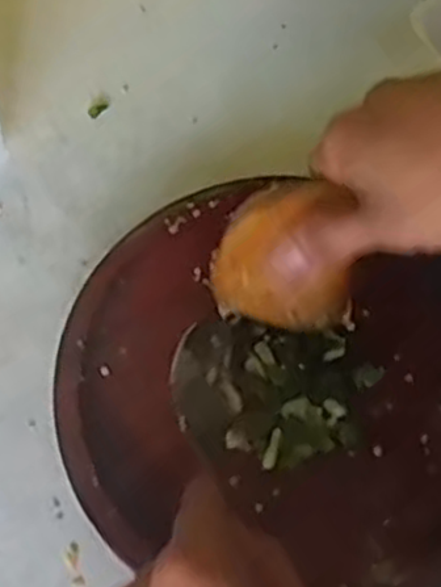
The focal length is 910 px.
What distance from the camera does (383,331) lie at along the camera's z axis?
1.336ft

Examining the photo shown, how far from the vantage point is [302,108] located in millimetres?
491

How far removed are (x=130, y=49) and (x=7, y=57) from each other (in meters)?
0.069

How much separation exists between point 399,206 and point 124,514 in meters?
0.155

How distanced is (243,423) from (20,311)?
0.121m

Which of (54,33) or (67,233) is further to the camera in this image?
(54,33)

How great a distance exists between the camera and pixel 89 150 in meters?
0.471

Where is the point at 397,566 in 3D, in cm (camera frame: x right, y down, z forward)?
(6.6, 10.1, 35.1)

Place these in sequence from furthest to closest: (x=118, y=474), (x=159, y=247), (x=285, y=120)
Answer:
(x=285, y=120) → (x=159, y=247) → (x=118, y=474)

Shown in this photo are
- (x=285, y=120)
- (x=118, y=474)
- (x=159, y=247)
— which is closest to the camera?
(x=118, y=474)

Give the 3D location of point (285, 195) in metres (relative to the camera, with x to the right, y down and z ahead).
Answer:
(0.027, -0.041, 0.372)

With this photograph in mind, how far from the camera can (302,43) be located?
0.513 m

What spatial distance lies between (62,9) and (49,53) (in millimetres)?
35

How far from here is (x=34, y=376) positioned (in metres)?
0.412

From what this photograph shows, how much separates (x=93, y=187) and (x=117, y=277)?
0.073m

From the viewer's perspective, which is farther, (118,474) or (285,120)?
(285,120)

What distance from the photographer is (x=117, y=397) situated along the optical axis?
388 mm

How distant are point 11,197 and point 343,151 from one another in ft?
0.637

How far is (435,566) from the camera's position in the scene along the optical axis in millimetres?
348

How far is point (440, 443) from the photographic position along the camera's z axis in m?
0.383

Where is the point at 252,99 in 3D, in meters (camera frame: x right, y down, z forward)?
(0.018, -0.108, 0.496)

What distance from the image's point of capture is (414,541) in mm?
357
